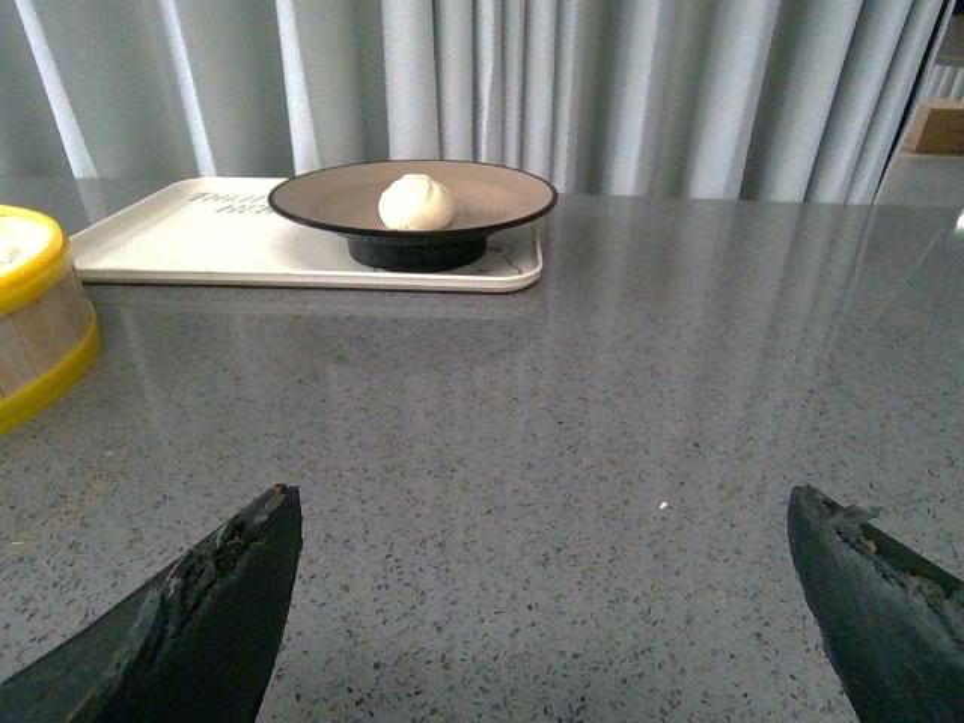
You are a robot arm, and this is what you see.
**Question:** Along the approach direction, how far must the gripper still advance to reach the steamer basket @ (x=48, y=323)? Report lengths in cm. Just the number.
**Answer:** 19.6

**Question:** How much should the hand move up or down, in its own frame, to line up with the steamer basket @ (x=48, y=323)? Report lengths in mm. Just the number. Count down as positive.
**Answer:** 61

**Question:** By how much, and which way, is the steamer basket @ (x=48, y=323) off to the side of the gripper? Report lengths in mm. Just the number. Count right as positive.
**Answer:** -229

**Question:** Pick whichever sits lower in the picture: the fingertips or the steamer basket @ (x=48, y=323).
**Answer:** the fingertips

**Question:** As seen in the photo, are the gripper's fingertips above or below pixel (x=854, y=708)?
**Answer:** above

